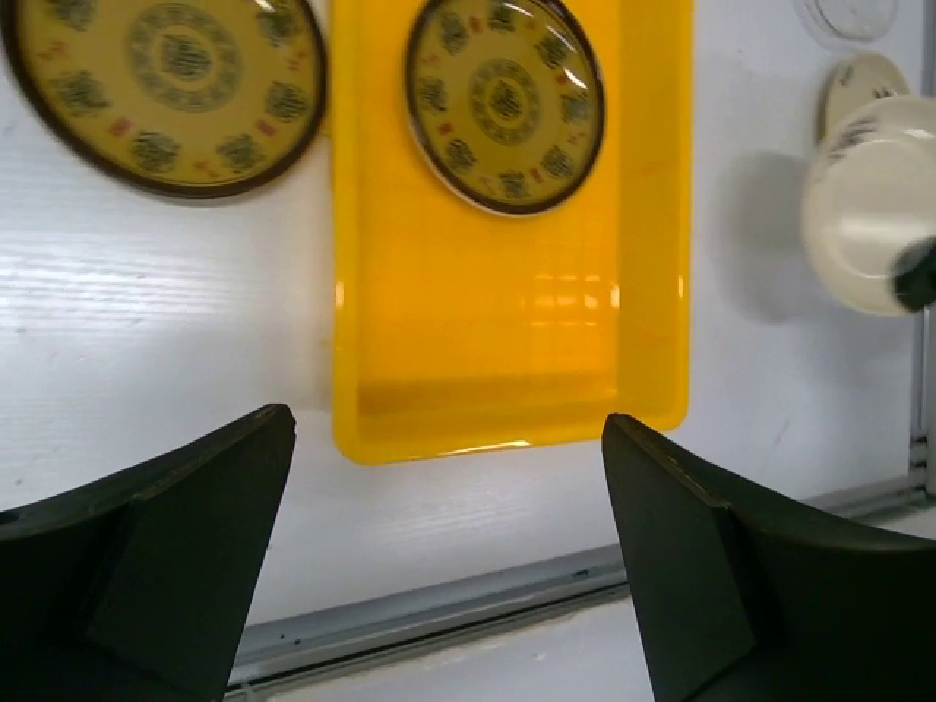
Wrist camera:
Question: Moving forward 10 centimeters along where it's aimed, does the hand stay short of the plate @ (505, 91)?
Options: Yes | No
Answer: Yes

Question: Looking at the gripper, is the plate @ (505, 91) off to its left or its right?
Options: right | left
Answer: right

